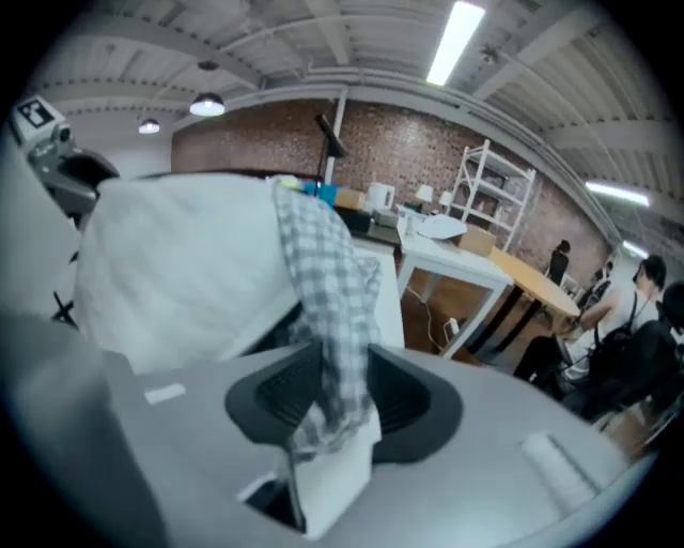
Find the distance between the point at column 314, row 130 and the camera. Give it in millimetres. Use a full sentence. In camera coordinates, the point at column 314, row 130 has a depth of 2332 millimetres.
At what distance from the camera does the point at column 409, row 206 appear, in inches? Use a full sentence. From the viewpoint of this photo, the point at column 409, row 206 is 85.0 inches away.
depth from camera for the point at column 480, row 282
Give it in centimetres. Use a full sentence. The depth of the point at column 480, row 282 is 62.6 centimetres.
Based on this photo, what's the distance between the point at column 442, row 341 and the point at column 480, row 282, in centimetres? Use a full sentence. In the real scene, the point at column 442, row 341 and the point at column 480, row 282 are separated by 85.4 centimetres, point to point.
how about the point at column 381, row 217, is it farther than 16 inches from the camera yes
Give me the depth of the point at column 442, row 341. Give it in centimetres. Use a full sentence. The camera sees the point at column 442, row 341 at a depth of 121.0 centimetres.
